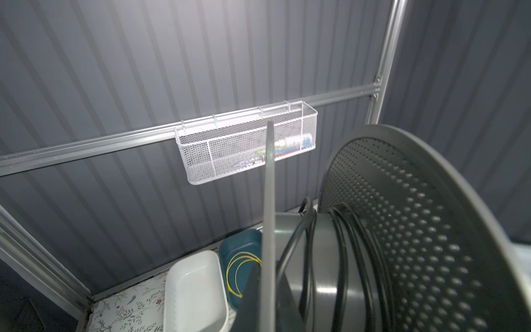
(1) Toward the dark grey perforated spool, does the white rectangular plastic bin seen at column 220, row 142 need to move up or down in the image?
Solution: down
(2) In this gripper camera view, is the white rectangular plastic bin seen at column 220, row 142 narrow enough to fit between fingers that open to 0.1 meters? True or false?
Solution: false
(3) The white rectangular plastic bin seen at column 220, row 142 stays put; to reach it, must the dark grey perforated spool move farther from the camera or closer to it?
Solution: farther
(4) Tell me whether the white rectangular plastic bin seen at column 220, row 142 is left or right of the dark grey perforated spool in the image.
Solution: left
